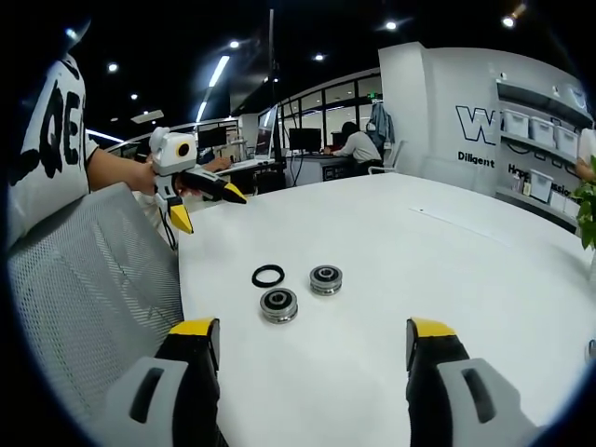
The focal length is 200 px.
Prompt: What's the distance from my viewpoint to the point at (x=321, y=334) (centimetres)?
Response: I'd estimate 17.8 centimetres.

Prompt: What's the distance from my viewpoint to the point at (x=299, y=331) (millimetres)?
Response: Looks like 185 millimetres.

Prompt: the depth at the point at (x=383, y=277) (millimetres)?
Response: Close to 255 millimetres.

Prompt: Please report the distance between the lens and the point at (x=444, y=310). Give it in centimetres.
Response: Roughly 17.9 centimetres.

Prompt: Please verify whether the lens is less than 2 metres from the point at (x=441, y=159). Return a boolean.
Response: True

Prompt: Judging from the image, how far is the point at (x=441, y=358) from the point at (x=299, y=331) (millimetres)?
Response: Somewhere around 143 millimetres.

